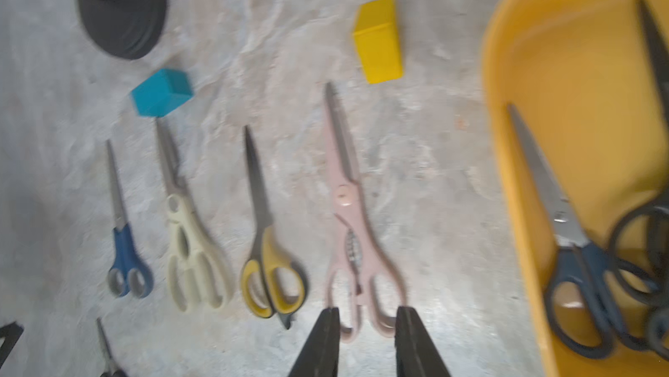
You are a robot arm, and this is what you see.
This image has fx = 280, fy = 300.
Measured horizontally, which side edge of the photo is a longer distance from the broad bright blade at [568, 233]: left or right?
Left.
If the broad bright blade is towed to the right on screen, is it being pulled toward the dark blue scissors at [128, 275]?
No.
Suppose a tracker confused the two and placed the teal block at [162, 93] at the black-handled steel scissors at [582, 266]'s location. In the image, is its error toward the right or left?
Right.
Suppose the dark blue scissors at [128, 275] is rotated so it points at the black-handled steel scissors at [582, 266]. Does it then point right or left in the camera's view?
Right.
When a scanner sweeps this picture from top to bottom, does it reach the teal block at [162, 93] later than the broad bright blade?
No.
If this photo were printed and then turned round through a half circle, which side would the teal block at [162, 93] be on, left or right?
Right.
